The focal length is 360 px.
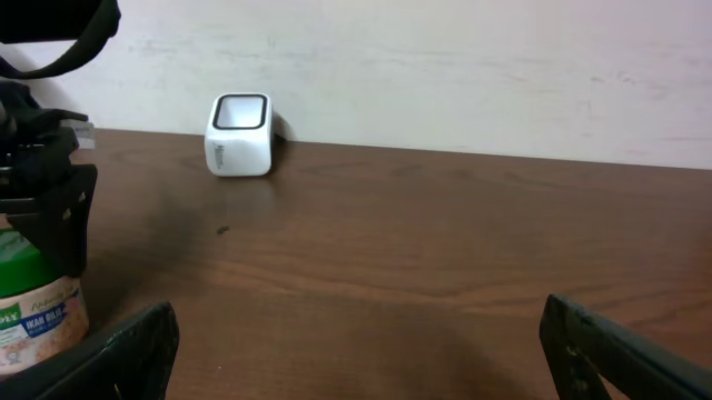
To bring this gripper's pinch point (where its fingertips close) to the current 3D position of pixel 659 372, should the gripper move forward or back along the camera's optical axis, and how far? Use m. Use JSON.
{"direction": "back", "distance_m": 0.035}

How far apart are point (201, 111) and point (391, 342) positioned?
1.683ft

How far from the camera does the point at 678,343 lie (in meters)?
0.283

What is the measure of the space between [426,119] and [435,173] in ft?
0.332

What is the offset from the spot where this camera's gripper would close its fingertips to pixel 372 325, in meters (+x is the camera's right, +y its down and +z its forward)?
(0.016, 0.068, 0.198)

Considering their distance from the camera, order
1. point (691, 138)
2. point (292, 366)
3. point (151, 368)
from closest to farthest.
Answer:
1. point (151, 368)
2. point (292, 366)
3. point (691, 138)

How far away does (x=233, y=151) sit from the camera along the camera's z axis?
0.481 m

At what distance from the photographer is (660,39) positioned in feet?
1.573

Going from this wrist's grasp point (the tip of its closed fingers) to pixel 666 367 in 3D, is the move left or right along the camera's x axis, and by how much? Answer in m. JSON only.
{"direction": "right", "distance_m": 0.052}

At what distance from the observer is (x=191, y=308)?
0.999 feet

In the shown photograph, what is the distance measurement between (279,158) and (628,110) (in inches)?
20.76

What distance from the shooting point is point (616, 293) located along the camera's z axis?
32.8 cm

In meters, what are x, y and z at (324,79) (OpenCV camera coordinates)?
(-0.044, -0.186, 0.562)

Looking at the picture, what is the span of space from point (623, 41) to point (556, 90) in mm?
96

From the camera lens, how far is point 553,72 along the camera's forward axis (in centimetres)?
51.6

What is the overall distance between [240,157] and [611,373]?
1.544 ft

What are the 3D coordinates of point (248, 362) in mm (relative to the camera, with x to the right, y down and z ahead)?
(-76, 120, 263)

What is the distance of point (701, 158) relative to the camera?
0.553 meters

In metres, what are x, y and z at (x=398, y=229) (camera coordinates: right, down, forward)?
(0.052, 0.035, 0.408)

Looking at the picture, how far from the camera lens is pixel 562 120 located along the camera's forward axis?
550 mm

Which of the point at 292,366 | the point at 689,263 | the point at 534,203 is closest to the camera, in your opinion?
the point at 292,366

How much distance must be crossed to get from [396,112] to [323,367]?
0.417m

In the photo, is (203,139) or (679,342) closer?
(679,342)

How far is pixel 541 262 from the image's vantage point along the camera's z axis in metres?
0.362

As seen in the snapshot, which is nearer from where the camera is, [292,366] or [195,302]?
[292,366]

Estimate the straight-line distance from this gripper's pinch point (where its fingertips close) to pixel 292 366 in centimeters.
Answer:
19.2
